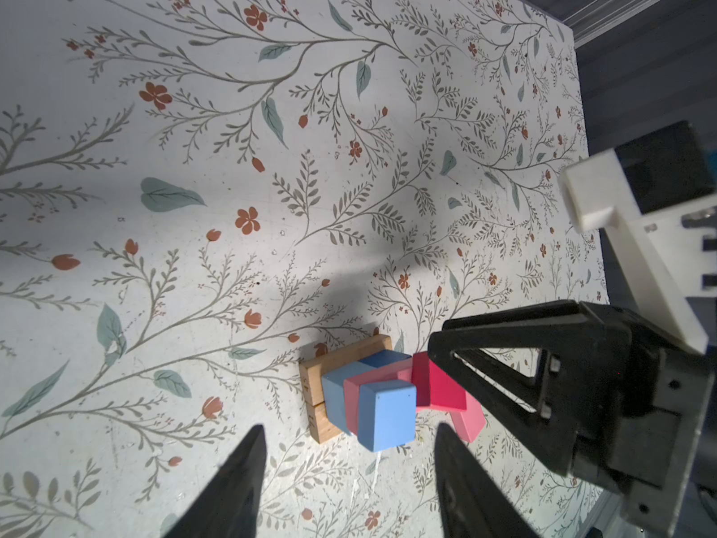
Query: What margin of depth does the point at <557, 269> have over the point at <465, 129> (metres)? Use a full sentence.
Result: The depth gap between the point at <465, 129> and the farther point at <557, 269> is 0.111 meters.
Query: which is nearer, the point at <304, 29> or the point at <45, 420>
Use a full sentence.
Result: Of the two, the point at <304, 29> and the point at <45, 420>, the one nearest the camera is the point at <45, 420>.
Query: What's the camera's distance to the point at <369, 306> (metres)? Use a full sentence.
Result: Seen from the camera, the point at <369, 306> lies at a depth of 0.252 meters.
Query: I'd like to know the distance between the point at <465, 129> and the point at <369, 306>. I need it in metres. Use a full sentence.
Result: distance from the point at <465, 129> to the point at <369, 306> is roughly 0.222 meters
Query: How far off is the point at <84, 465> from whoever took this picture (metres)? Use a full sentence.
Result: The range from the camera to the point at <84, 465> is 0.145 meters.
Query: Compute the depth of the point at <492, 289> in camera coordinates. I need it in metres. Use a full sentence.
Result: Along the camera's viewing axis, the point at <492, 289> is 0.353 meters out.
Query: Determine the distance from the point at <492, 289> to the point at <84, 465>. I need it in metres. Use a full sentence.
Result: From the point at <492, 289> to the point at <84, 465> it is 0.363 meters.
